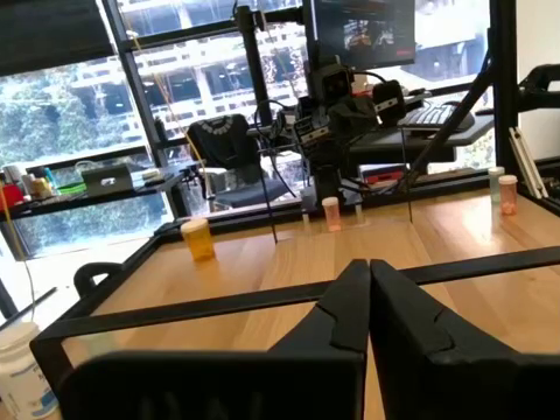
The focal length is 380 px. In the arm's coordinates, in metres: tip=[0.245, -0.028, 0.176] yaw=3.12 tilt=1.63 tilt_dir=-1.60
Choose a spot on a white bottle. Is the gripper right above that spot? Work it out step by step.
White bottle: at (16, 375)
Going straight down, the gripper lands: below the image
Gap right in the image ≈ -0.324 m
Gap up in the image ≈ 0.183 m
Image right, in the arm's axes = (cos(yaw), sin(yaw)) = (cos(3.12), sin(3.12)) = (-1.000, 0.022)
Image up, in the arm's axes = (-sin(yaw), cos(yaw)) = (-0.022, -1.000)
Move = gap right · image right + gap up · image up = -0.324 · (-1.000, 0.022) + 0.183 · (-0.022, -1.000) = (0.320, -0.190) m
Goal = tip + move = (0.245, -0.028) + (0.320, -0.190) = (0.565, -0.218) m
Length of the move = √(0.320² + (-0.190)²) = 0.372 m
Lined up (within 0.02 m)? 0.372 ≥ 0.02, so no
